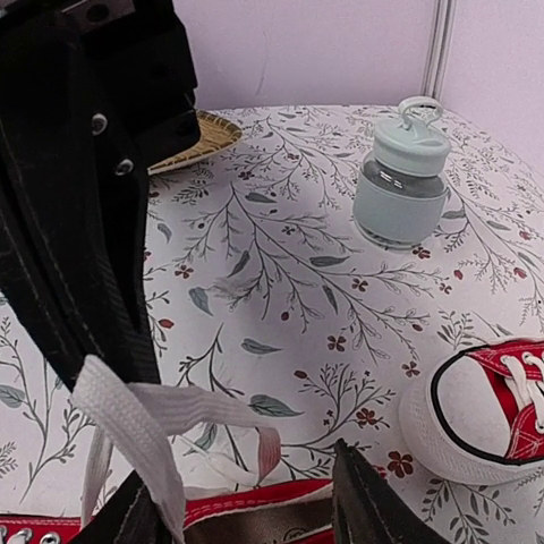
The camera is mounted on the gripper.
| the grey-lidded jar left/right from fingers (m; positive means right) | 0.125 |
| Camera frame vertical offset sign from the gripper's centerline for the grey-lidded jar | up |
| camera-to-grey-lidded jar distance (m) | 0.291 |
